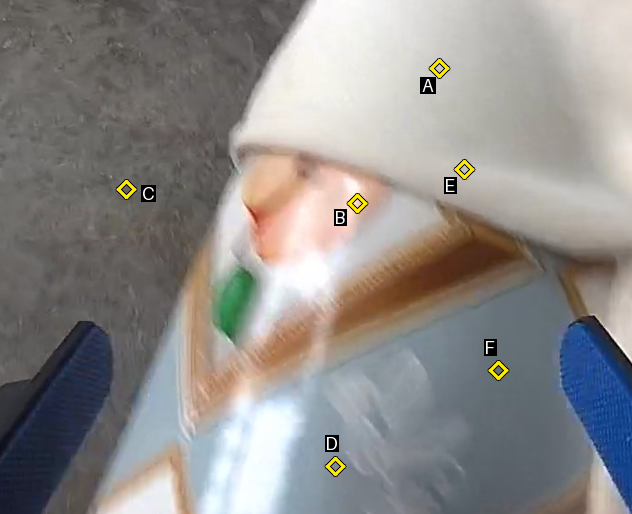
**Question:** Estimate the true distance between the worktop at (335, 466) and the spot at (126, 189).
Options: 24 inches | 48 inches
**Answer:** 24 inches

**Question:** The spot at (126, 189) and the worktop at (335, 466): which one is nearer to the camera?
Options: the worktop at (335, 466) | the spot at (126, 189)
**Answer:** the worktop at (335, 466)

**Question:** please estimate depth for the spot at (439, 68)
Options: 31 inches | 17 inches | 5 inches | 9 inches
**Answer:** 9 inches

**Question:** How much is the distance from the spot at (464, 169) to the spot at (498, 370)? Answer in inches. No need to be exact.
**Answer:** 3 inches

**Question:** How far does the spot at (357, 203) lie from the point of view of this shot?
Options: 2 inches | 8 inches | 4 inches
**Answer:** 8 inches

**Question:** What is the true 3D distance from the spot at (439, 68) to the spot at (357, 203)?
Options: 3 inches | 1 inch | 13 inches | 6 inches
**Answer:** 3 inches

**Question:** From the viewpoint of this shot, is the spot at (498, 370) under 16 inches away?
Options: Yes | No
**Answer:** Yes

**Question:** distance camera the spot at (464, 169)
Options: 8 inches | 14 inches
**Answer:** 8 inches

